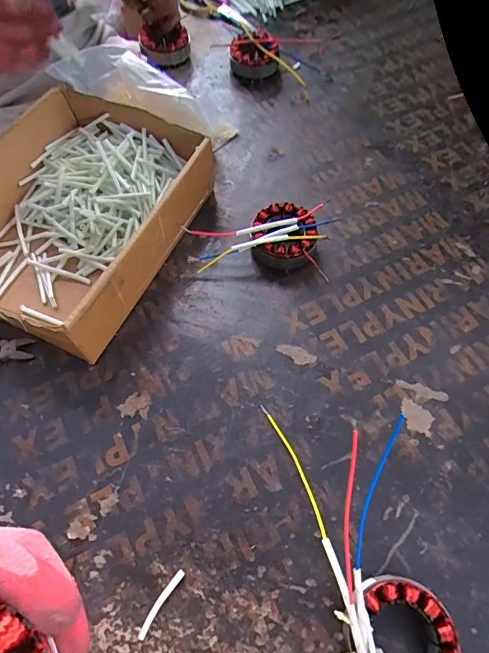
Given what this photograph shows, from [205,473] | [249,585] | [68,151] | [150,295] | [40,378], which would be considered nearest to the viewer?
[249,585]

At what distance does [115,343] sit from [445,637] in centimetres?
42.6

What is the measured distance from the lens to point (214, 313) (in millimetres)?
498

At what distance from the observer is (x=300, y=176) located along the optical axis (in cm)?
59.9

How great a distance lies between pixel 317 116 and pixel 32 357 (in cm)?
56.6

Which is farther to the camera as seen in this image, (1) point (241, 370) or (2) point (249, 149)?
(2) point (249, 149)

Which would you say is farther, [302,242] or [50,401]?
[302,242]

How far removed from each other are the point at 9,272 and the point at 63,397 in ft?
0.614

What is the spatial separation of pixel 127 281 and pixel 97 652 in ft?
1.154

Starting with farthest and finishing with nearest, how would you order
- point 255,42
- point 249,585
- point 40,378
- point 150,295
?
1. point 255,42
2. point 150,295
3. point 40,378
4. point 249,585

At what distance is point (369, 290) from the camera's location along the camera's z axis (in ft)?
1.689

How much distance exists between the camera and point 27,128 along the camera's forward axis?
1.775ft

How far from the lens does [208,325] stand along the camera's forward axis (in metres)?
0.491

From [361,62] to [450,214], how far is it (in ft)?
1.171

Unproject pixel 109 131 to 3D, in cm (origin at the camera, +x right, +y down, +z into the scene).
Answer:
(-19.6, -28.3, 57.8)

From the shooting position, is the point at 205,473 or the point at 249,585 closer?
the point at 249,585

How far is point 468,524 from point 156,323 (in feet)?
1.301

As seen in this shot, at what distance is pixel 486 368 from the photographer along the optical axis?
461mm

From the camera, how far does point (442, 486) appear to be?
0.407 m

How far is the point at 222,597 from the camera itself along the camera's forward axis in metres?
0.368

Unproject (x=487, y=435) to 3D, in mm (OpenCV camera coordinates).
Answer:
(260, 117, 428)

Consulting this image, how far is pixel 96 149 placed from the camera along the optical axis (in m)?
0.558

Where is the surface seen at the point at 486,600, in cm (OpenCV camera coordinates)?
(22.1, 25.0, 36.4)
